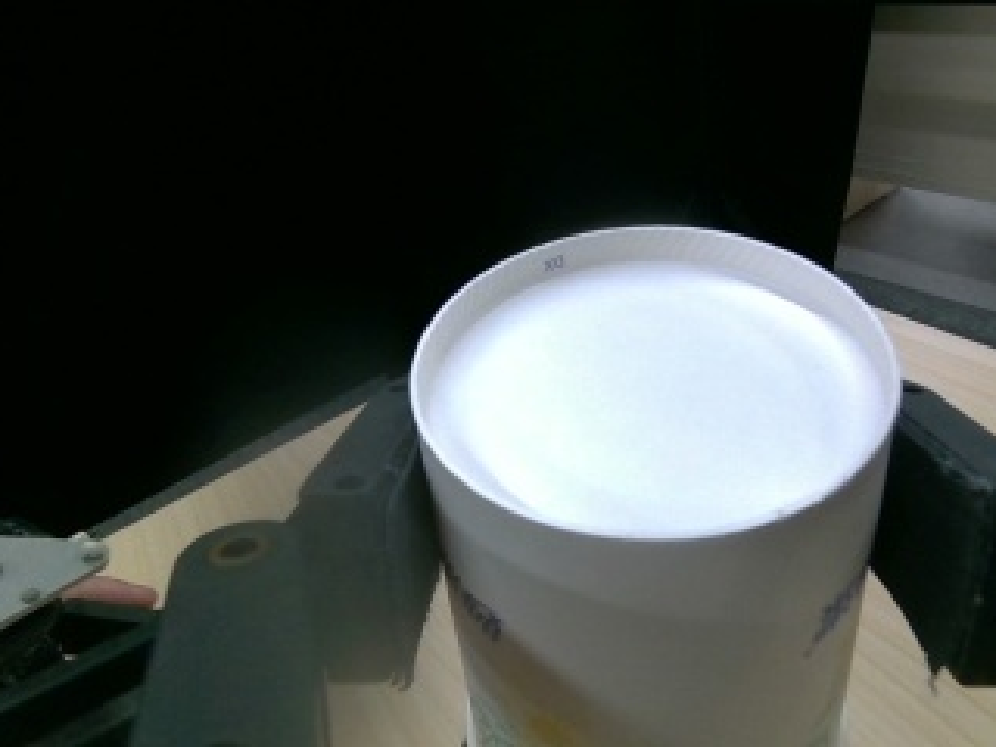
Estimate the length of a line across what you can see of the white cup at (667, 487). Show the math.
Actual span ≈ 4.8 cm
Endpoints: (431, 487), (882, 487)
Apparent span = 882 - 431 = 451 px
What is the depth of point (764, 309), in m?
0.088
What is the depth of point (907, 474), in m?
0.082
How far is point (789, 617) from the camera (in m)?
0.070
